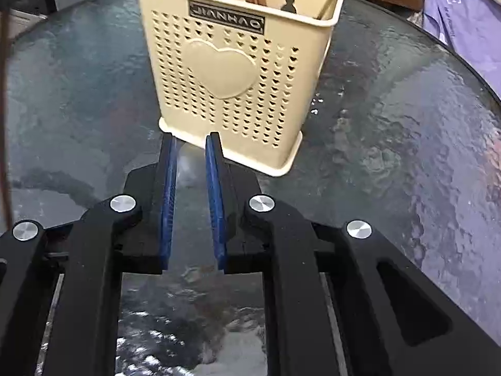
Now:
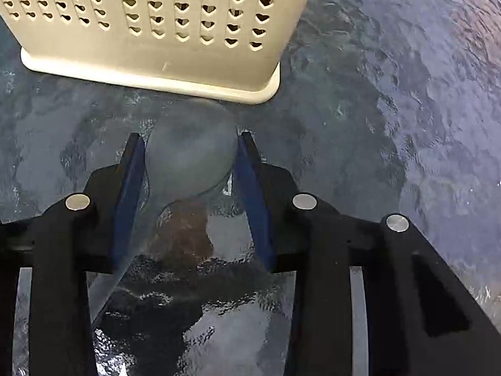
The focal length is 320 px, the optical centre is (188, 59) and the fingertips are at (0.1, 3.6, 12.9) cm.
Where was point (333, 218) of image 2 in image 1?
[293, 221]
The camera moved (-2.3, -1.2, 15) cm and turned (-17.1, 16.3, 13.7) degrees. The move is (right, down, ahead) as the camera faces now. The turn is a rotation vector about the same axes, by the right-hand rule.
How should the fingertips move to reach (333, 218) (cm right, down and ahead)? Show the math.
In image 1: (293, 221)
Lens distortion: large, but it mostly cancels out here
With the camera's turn undone = (293, 221) rotated by (17.1, -16.3, -13.7) degrees = (214, 94)
Parallax in y = 94 - 218 = -124 px
Pixels from centre = 94 - 59 = 35 px
Depth = (focal length * move down - pixels from centre * move ahead) / parallax = (320 * (-1.2) - 35 * 15) / (-124) = (-384 - 525) / (-124) = -909 / (-124) = 7.3 cm
Right of the camera ≈ 4.0 cm
Down from the camera ≈ 4.4 cm
Offset = (right, down, depth) - fingertips = (4.0, 4.4, 7.3) - (0.1, 3.6, 12.9) = (3.9, 0.8, -5.6) cm
Would closing now pinch that exact spot? no
